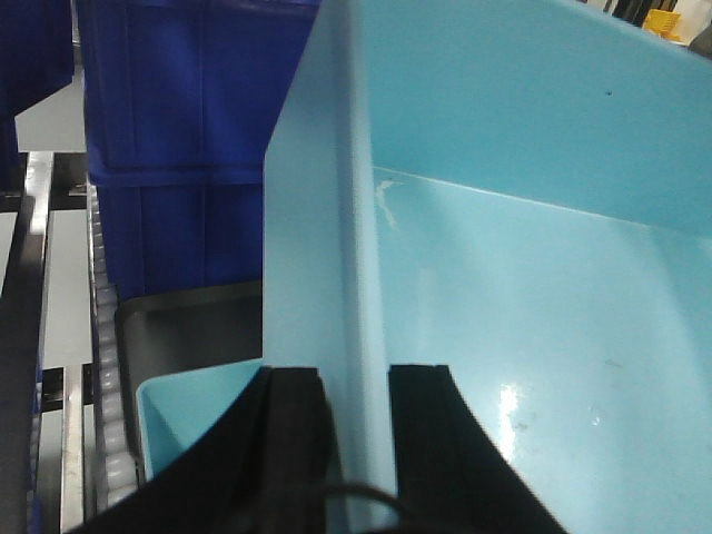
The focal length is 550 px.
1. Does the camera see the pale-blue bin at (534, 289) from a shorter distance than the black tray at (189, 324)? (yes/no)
yes
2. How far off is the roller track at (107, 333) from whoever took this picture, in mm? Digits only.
624
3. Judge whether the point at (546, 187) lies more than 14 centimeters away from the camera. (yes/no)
yes
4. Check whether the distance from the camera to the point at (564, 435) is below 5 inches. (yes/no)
no
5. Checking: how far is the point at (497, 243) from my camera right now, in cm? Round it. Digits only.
26
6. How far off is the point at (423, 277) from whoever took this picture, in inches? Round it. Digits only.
10
